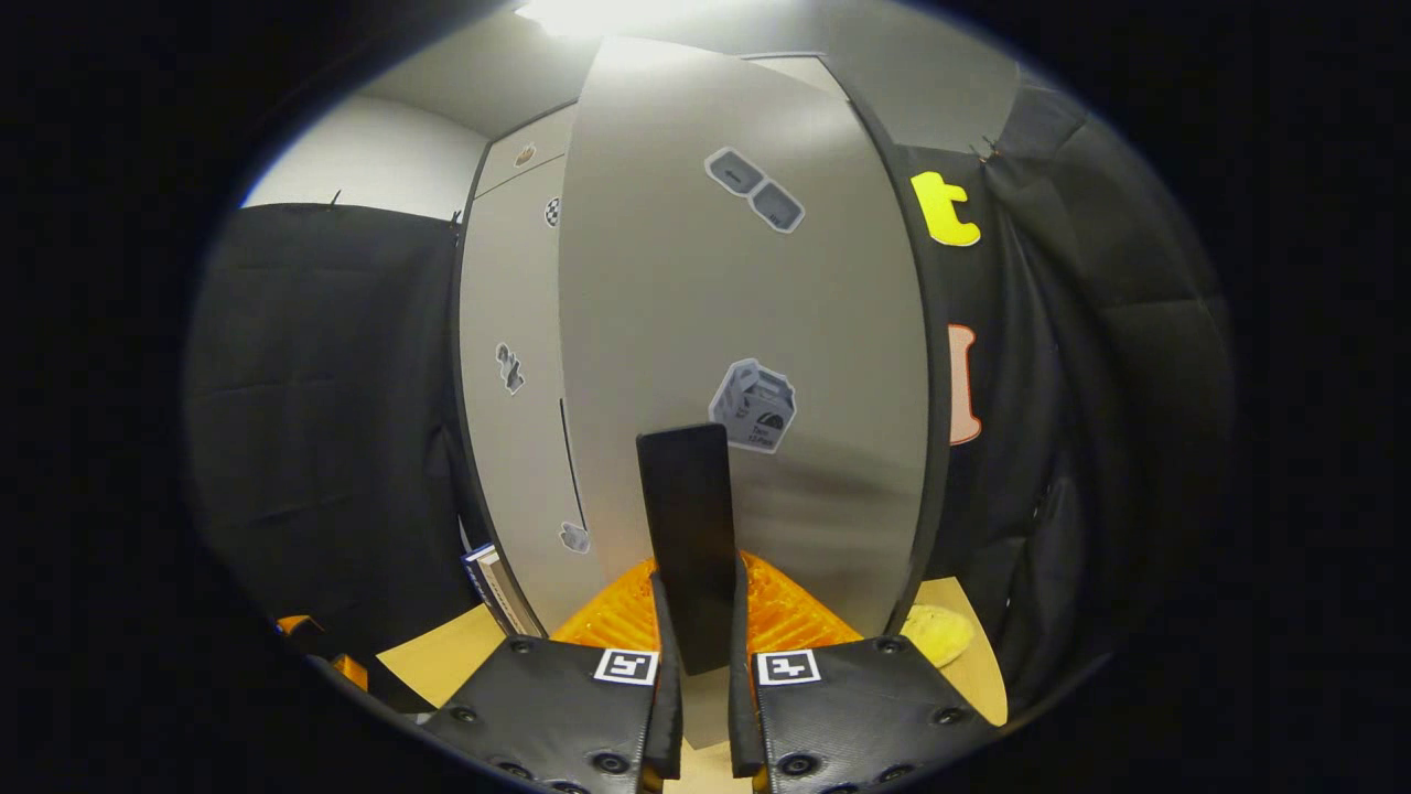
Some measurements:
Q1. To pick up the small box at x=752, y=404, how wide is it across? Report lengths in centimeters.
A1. To fit around the small box at x=752, y=404, the fingers should spread 3.6 cm.

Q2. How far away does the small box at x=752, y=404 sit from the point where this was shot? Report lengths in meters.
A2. The camera sees the small box at x=752, y=404 at a depth of 0.151 m.

